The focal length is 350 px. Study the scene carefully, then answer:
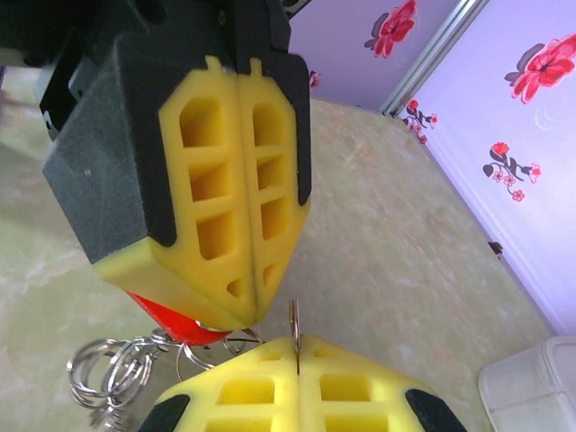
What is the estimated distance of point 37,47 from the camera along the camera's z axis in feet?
0.26

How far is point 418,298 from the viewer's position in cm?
45.2

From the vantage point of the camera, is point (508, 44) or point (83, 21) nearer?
point (83, 21)

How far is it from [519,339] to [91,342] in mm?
533

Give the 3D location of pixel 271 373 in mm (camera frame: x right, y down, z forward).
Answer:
(-4, 32, 71)

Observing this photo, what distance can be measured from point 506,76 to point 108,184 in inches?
29.78

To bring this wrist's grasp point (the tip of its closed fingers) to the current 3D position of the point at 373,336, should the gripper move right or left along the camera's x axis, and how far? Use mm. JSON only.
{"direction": "right", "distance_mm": 90}

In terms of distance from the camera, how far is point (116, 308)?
0.29 metres

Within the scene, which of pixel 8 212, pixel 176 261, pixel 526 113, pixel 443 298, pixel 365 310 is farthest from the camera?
pixel 526 113

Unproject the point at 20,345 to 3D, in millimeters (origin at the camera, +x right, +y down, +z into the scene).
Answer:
(-190, 91, 244)

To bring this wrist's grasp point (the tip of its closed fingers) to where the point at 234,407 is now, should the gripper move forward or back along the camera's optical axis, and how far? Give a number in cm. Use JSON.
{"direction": "back", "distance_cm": 3.3}

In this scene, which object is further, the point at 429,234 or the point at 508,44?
the point at 508,44

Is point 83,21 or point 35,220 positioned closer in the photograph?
point 83,21

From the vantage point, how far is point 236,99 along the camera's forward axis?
0.255ft

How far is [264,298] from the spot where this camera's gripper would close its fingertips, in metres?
0.02

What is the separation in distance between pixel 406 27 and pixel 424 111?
0.598 ft

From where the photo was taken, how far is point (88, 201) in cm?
8.0

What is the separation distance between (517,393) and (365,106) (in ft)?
2.19

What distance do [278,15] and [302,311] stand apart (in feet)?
1.04

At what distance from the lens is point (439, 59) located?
760mm

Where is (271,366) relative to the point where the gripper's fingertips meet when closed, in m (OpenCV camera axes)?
(-0.006, -0.005, -0.019)

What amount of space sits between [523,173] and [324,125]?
35.6 centimetres

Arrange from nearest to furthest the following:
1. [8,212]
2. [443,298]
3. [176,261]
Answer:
[176,261], [8,212], [443,298]

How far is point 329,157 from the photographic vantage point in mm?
567

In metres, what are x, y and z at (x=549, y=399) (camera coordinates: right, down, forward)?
(0.248, 0.175, 0.333)

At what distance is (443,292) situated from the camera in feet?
1.58

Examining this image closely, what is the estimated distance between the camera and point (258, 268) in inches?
3.51
